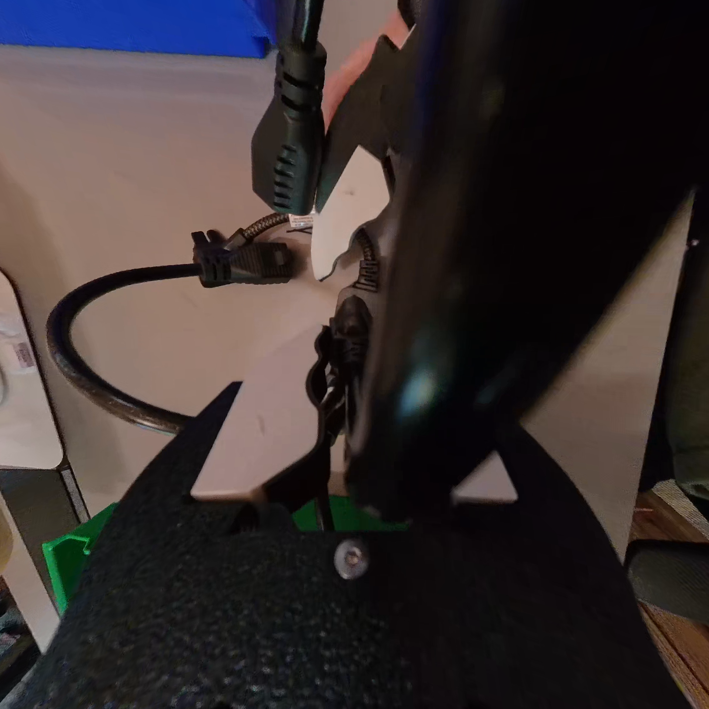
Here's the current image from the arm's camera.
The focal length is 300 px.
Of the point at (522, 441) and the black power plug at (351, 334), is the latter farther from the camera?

yes

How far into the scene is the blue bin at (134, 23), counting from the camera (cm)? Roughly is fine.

The blue bin at (134, 23) sits about 18 centimetres away.

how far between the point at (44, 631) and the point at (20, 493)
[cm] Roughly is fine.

Approximately 25 centimetres.

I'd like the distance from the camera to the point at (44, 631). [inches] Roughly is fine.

Maybe 17 inches.

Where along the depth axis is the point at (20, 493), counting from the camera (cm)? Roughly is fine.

Estimated at 36 centimetres.

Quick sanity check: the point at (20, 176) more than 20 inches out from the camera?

no

